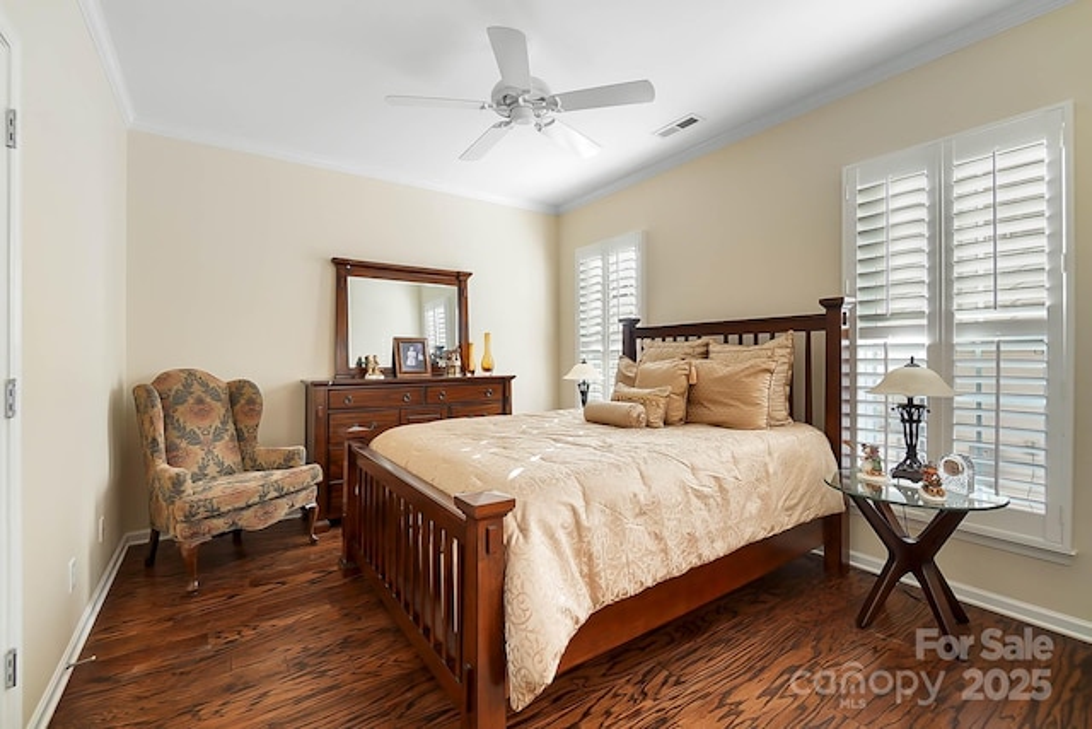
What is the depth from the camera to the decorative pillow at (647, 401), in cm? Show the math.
Opposite edges: (611, 396), (670, 396)
Actual size across the view: about 35.3 cm
Apparent size = 670 - 611 = 59 px
Focal length: about 510 px
Depth = focal length * actual size / apparent size = 510 * 35.3 / 59 = 305.1 cm
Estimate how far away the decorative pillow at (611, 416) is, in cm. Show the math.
Opposite edges: (583, 412), (646, 416)
Actual size across the view: about 37.5 cm
Apparent size = sqrt((646 - 583)^2 + (416 - 412)^2) = 63 px
Depth = focal length * actual size / apparent size = 510 * 37.5 / 63 = 303.6 cm
